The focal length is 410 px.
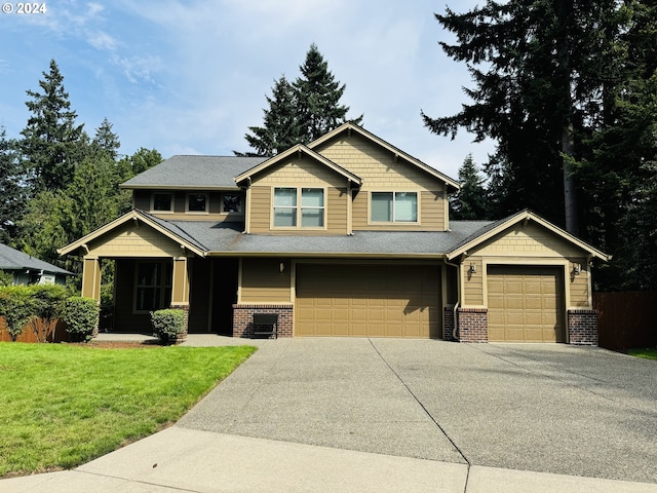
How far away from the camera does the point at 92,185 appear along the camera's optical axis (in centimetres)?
2420

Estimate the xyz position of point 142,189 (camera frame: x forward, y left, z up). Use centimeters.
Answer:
(1739, 789, 241)

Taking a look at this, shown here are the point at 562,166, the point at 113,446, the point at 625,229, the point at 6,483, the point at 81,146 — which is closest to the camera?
the point at 6,483

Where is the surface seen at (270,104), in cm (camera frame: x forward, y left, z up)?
(4197, 593, 1453)

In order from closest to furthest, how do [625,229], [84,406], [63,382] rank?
[84,406] → [63,382] → [625,229]

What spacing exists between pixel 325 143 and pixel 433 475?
14584mm

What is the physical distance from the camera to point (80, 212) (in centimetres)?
2425

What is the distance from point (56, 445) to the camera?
14.1ft

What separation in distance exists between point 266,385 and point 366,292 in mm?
7762

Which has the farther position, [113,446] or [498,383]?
[498,383]

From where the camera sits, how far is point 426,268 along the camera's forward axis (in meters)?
14.6

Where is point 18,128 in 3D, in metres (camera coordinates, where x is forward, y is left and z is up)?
(52.25, 39.38, 14.95)

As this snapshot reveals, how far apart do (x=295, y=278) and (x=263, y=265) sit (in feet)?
3.96

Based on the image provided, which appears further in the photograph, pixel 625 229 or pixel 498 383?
pixel 625 229

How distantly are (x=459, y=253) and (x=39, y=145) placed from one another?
56833 millimetres

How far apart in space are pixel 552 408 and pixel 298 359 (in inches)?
219

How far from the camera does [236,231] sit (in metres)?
16.2

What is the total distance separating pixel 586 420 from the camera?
544 cm

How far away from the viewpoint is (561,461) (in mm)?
4117

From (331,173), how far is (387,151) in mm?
2710

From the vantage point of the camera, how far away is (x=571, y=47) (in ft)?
67.0

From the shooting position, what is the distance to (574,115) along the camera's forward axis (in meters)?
21.4

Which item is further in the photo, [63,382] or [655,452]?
[63,382]
